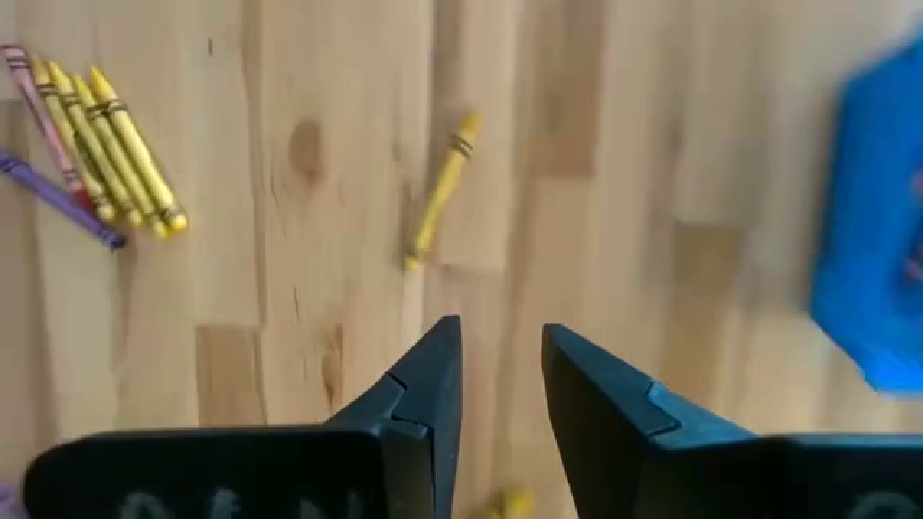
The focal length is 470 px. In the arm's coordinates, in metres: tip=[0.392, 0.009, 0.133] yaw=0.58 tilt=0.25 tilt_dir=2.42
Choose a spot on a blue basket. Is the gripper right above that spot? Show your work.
Blue basket: at (867, 302)
Going straight down, the gripper lands at: (509, 262)
Gap right in the picture ≈ 0.155 m
Gap up in the picture ≈ -0.010 m
Picture right, in the arm's axes = (cos(yaw), sin(yaw)) = (cos(0.58), sin(0.58)) = (0.836, 0.548)
Picture up, in the arm's axes = (-sin(yaw), cos(yaw)) = (-0.548, 0.836)
Move = gap right × picture right + gap up × picture up = 0.155 × (0.836, 0.548) + (-0.010) × (-0.548, 0.836) = (0.135, 0.077) m
Goal = tip + move = (0.392, 0.009) + (0.135, 0.077) = (0.527, 0.086) m
Distance to move = √(0.135² + 0.077²) = 0.155 m
Lined up (within 0.02 m)? 0.155 ≥ 0.02, so no
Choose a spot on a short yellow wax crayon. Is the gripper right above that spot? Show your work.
Short yellow wax crayon: at (62, 81)
Going straight down, the gripper lands at: (509, 262)
Gap right in the picture ≈ -0.237 m
Gap up in the picture ≈ 0.095 m
Picture right, in the arm's axes = (cos(yaw), sin(yaw)) = (cos(0.58), sin(0.58)) = (0.836, 0.548)
Picture up, in the arm's axes = (-sin(yaw), cos(yaw)) = (-0.548, 0.836)
Move = gap right × picture right + gap up × picture up = -0.237 × (0.836, 0.548) + 0.095 × (-0.548, 0.836) = (-0.250, -0.050) m
Goal = tip + move = (0.392, 0.009) + (-0.250, -0.050) = (0.142, -0.041) m
Distance to move = √((-0.250)² + (-0.050)²) = 0.255 m
Lined up (within 0.02 m)? 0.255 ≥ 0.02, so no
